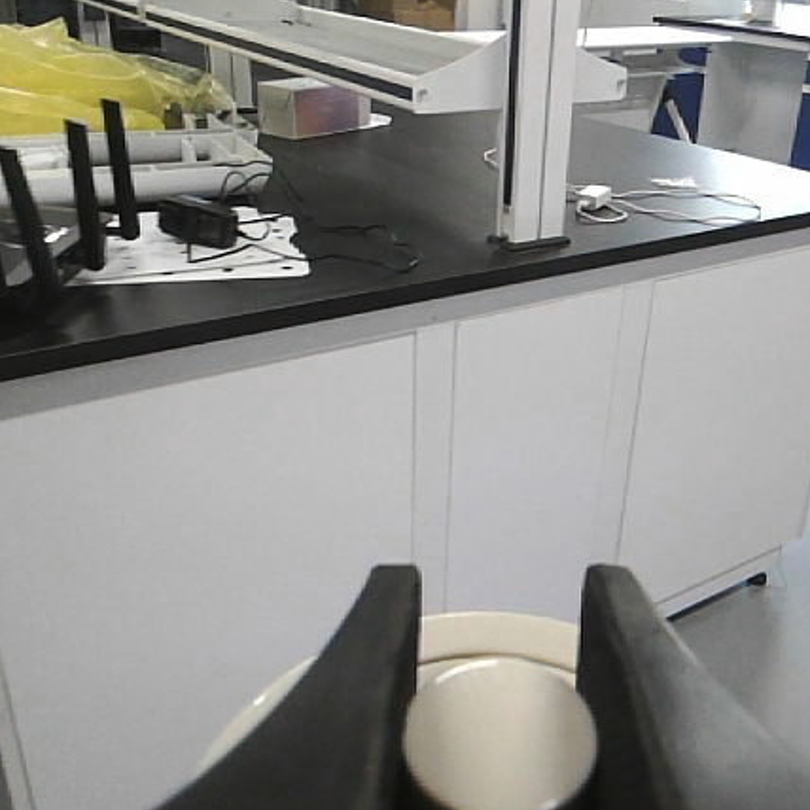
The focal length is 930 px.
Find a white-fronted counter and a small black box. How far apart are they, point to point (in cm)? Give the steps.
White-fronted counter: pixel (460, 415), depth ≈ 123.1 cm
Small black box: pixel (197, 220), depth ≈ 113.2 cm
Offset across the image ≈ 39.1 cm
Depth offset = 123.1 - 113.2 = 9.9 cm
Distance = √(offset across the image² + depth offset²) = √(39.1² + 9.9²) = 40.3 cm
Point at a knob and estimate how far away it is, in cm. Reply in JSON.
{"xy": [500, 748], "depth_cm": 9.3}
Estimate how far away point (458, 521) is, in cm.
130.9
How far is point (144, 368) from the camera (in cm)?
95.4
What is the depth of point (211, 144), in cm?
151.4
